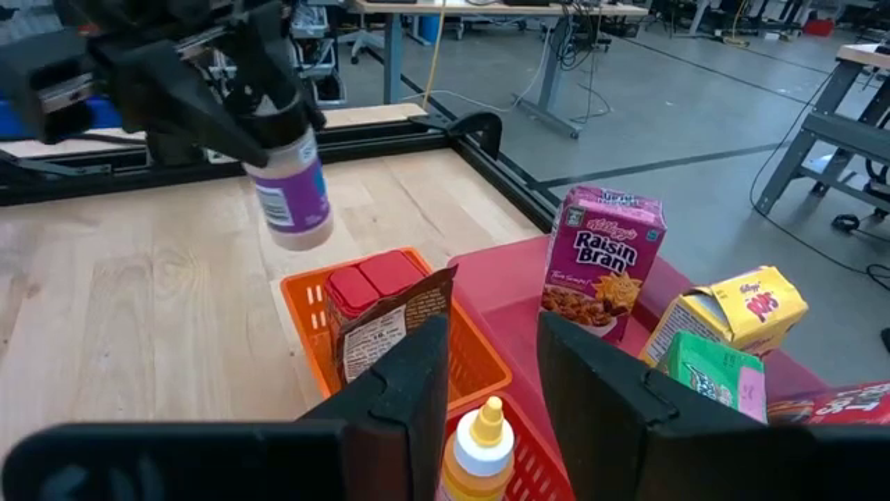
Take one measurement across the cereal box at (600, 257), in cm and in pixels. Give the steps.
Actual size ≈ 7.6 cm
Endpoints: (551, 237), (645, 276)
Apparent size = √((645 - 551)² + (276 - 237)²) = 102 px
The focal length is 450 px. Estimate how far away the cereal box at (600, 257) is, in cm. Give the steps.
Distance = focal length · actual size / apparent size = 450 · 7.6 / 102 = 33.5 cm
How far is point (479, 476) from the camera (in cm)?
20.3
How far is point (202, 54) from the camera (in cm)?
26.6
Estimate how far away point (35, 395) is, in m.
0.30
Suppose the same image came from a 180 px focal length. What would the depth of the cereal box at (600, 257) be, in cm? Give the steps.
Distance = focal length · actual size / apparent size = 180 · 7.6 / 102 = 13.4 cm
